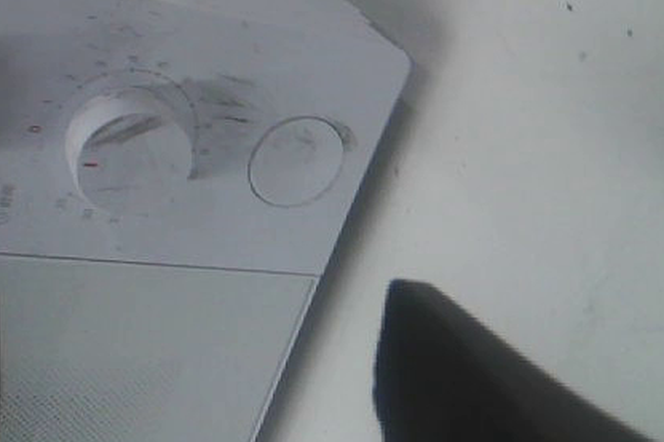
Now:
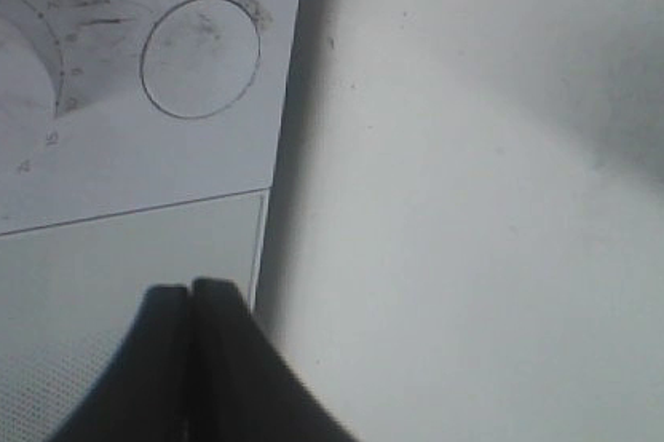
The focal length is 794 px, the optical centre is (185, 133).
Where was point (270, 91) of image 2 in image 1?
[341, 199]
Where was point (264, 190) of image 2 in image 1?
[315, 276]
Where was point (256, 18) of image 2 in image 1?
[345, 141]
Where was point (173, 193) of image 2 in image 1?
[246, 261]
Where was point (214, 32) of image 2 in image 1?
[311, 145]
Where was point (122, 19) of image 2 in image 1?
[247, 120]
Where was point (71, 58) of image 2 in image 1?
[203, 140]
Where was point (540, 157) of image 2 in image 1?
[546, 300]
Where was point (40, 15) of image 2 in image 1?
[192, 105]
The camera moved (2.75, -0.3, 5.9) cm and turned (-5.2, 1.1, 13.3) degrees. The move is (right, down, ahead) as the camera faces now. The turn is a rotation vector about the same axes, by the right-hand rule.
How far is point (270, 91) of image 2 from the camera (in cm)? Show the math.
In image 1: (341, 199)
Lens distortion: small
Without the rotation = (341, 199) rotated by (5.2, -1.1, -13.3) degrees = (328, 92)
Disparity in x = 328 - 270 = 58 px
Pixels from centre = 328 - 185 = 143 px
Depth = (focal length * move right - pixels from centre * move ahead) / disparity = (794 * 2.75 - 143 * 5.9) / 58 = (2183.5 - 843.7) / 58 = 1339.8 / 58 = 23.1 cm
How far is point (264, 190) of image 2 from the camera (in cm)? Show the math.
In image 1: (315, 276)
Lens distortion: small
Without the rotation = (315, 276) rotated by (5.2, -1.1, -13.3) degrees = (319, 172)
Disparity in x = 319 - 264 = 55 px
Pixels from centre = 319 - 185 = 134 px
Depth = (focal length * move right - pixels from centre * move ahead) / disparity = (794 * 2.75 - 134 * 5.9) / 55 = (2183.5 - 790.6) / 55 = 1392.9 / 55 = 25.3 cm
